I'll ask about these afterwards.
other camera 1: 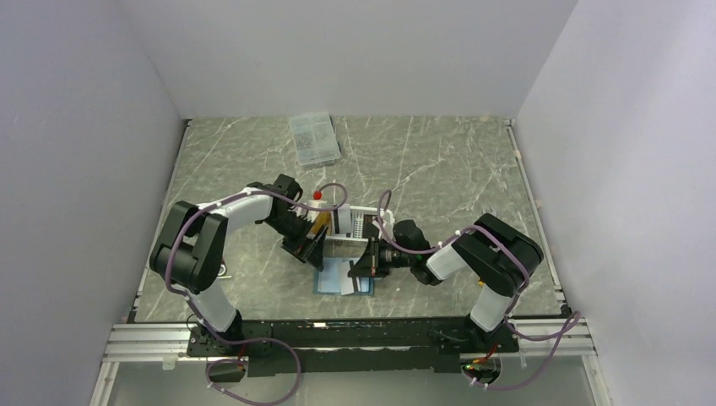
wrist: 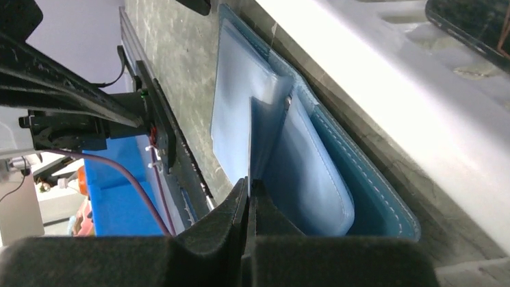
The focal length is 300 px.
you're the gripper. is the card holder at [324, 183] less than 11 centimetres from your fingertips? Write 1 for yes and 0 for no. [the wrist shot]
1
